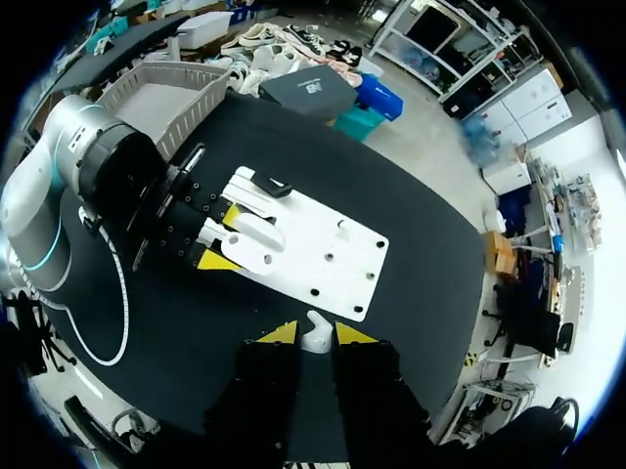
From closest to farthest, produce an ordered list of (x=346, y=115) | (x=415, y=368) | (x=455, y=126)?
(x=415, y=368) → (x=346, y=115) → (x=455, y=126)

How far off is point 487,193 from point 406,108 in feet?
4.674

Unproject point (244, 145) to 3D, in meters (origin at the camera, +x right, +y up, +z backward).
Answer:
(-0.135, 0.186, -0.332)

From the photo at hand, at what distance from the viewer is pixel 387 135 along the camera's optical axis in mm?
1488

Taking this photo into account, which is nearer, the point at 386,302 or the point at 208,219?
the point at 208,219

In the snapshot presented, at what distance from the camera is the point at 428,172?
1549 millimetres

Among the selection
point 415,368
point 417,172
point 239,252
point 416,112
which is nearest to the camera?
point 239,252

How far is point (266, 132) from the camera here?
1.145 ft

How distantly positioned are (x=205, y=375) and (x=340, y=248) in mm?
314

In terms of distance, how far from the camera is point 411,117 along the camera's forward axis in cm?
166.7

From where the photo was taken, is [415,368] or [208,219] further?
[415,368]

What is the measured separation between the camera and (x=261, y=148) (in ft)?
1.118

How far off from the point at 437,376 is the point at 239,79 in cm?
112.0

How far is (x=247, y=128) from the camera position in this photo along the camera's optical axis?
0.340 m

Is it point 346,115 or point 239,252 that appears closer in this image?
point 239,252

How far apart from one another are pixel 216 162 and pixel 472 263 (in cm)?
65.3

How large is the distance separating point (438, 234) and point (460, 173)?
6.375 feet

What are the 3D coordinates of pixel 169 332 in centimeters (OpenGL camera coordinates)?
(-23.6, -14.0, -24.6)

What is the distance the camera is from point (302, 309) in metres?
0.312

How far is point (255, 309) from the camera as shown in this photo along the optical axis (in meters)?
0.294

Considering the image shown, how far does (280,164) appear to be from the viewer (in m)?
0.344

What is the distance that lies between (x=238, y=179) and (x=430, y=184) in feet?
5.548

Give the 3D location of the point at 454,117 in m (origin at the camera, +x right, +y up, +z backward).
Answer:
(1.937, 1.810, -2.019)
